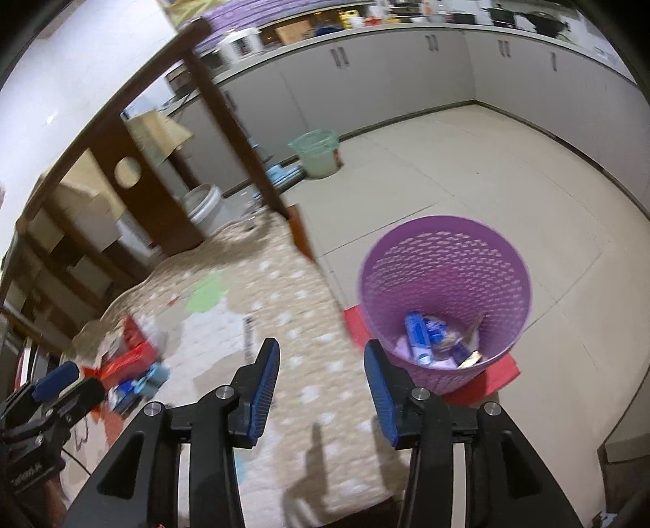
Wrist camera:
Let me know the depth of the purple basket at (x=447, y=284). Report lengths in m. 0.391 metres
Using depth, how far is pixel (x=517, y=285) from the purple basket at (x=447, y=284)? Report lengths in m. 0.153 metres
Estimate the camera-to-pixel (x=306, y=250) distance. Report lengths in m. 0.350 metres
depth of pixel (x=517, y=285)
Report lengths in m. 0.241 metres
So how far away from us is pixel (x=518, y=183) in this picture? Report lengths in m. 0.823 metres
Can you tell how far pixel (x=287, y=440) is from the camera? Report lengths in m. 0.191 metres
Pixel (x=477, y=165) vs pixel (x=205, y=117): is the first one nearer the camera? Yes
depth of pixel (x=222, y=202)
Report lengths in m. 0.971 metres
